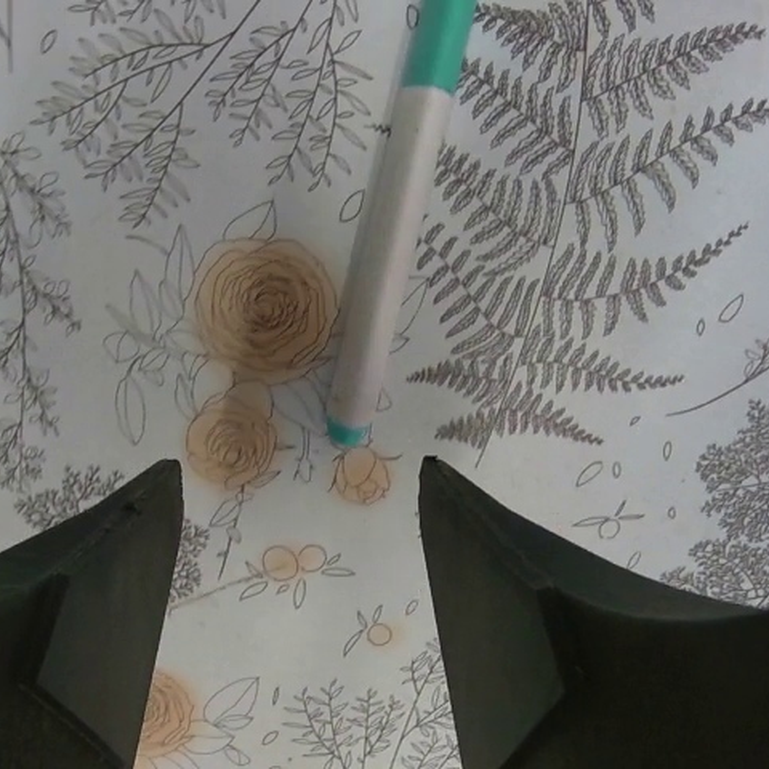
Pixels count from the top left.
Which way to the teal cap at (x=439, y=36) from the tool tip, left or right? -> Right
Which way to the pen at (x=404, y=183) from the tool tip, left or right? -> Right
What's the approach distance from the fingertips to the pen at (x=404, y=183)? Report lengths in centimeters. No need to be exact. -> Approximately 6 centimeters
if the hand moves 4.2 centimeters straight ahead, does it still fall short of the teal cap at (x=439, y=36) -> Yes
